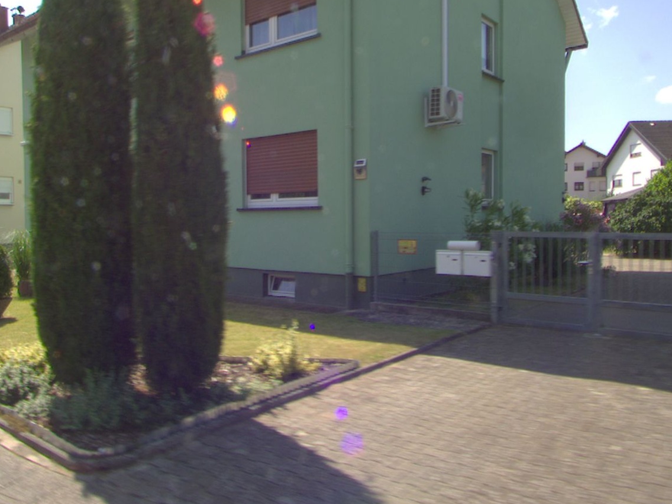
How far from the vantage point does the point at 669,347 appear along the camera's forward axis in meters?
6.80

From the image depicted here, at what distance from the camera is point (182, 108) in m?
4.00

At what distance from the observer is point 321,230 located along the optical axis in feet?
31.6

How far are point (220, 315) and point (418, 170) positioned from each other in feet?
21.6

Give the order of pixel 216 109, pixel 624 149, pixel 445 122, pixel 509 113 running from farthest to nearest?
1. pixel 624 149
2. pixel 509 113
3. pixel 445 122
4. pixel 216 109

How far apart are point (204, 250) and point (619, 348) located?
487 cm

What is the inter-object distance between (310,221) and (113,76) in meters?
5.76

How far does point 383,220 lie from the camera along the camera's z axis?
9.35 metres

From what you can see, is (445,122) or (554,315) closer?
(554,315)

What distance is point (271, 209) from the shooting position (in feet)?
33.4

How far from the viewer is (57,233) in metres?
4.00

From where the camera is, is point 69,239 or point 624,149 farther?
point 624,149

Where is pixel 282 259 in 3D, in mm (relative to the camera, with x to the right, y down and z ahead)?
(-951, 126, 10180)

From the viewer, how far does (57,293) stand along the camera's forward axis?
4.02 metres

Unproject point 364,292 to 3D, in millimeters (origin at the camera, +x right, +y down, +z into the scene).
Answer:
(418, 595, 9107)

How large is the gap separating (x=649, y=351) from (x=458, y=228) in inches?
207

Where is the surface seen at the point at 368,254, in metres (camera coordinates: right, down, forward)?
(0.48, 0.03, 9.14)

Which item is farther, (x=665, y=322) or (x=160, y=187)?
(x=665, y=322)

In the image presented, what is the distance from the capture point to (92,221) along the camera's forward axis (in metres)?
4.02

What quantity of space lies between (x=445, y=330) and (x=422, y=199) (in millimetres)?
3327

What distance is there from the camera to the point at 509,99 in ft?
44.4

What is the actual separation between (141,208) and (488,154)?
10.4m

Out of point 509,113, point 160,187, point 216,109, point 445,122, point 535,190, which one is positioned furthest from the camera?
point 535,190
